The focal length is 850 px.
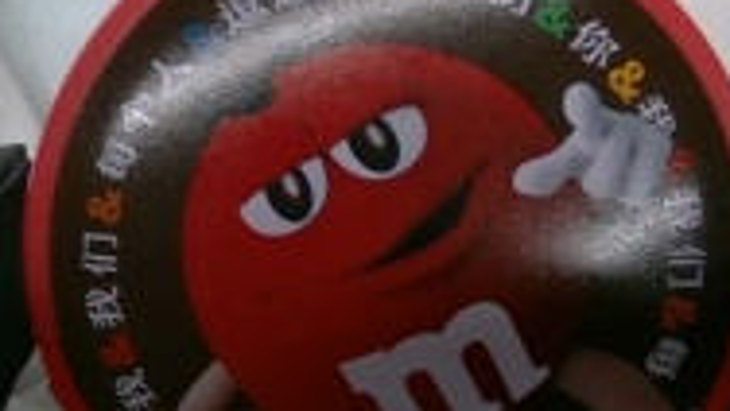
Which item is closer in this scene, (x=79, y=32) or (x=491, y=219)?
(x=491, y=219)

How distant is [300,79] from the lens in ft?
0.227

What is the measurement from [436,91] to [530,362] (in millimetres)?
25

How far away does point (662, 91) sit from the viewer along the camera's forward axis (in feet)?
0.235

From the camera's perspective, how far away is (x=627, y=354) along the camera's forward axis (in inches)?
2.93

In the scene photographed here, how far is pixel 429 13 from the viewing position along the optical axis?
0.227ft

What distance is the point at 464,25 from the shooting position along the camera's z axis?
0.229 feet

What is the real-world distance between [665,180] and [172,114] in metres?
0.041

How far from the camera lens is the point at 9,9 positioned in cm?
14.1

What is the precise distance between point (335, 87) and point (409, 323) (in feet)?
0.069

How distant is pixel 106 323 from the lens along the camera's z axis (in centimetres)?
7.1

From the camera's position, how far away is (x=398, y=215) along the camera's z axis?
0.233 feet

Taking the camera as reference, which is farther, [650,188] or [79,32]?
[79,32]

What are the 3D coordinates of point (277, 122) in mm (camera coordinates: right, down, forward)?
(-7, -7, 70)

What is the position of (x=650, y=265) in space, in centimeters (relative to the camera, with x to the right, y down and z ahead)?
(2.4, 0.5, 7.3)

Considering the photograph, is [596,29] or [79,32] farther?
[79,32]

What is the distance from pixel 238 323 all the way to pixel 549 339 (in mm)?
27

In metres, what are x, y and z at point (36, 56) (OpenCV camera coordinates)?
(-0.057, -0.026, 0.142)

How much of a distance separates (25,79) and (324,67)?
0.092 metres

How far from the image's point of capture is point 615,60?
7.1 centimetres
